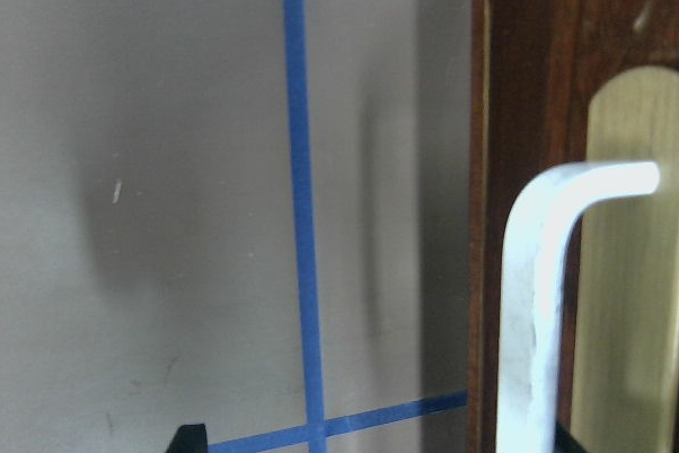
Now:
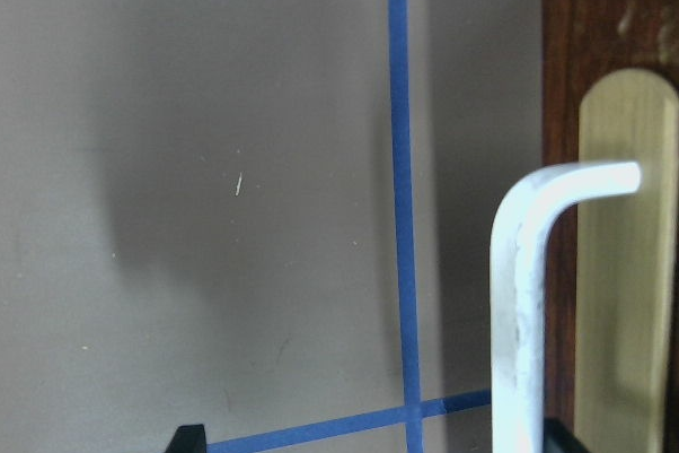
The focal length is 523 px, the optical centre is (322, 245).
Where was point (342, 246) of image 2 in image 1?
[236, 258]
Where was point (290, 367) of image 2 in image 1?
[180, 387]
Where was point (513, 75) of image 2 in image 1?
[420, 81]
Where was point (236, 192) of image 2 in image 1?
[114, 200]
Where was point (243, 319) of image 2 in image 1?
[125, 336]
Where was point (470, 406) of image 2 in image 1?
[379, 423]
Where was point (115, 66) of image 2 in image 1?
out of view
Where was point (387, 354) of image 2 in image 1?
[287, 371]
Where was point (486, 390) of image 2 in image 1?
[395, 406]
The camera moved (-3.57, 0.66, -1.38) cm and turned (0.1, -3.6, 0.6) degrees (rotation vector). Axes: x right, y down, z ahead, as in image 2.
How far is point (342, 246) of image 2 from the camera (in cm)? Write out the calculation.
In image 1: (236, 258)
Lens distortion: small
Without the rotation = (236, 258) rotated by (-0.1, 3.6, -0.6) degrees = (270, 260)
Shift in x = 270 − 342 = -72 px
Pixels from centre = 270 − 322 = -52 px
Depth = (focal length × move right − pixels from centre × move ahead) ÷ shift = (523 × (-3.57) − (-52) × (-1.38)) ÷ (-72) = (-1867.11 − 71.76) ÷ (-72) = -1938.87 ÷ (-72) = 26.9 cm
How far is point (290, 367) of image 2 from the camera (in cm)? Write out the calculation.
In image 1: (180, 387)
Lens distortion: small
Without the rotation = (180, 387) rotated by (-0.1, 3.6, -0.6) degrees = (216, 387)
Shift in x = 216 − 290 = -74 px
Pixels from centre = 216 − 322 = -106 px
Depth = (focal length × move right − pixels from centre × move ahead) ÷ shift = (523 × (-3.57) − (-106) × (-1.38)) ÷ (-74) = (-1867.11 − 146.28) ÷ (-74) = -2013.39 ÷ (-74) = 27.2 cm
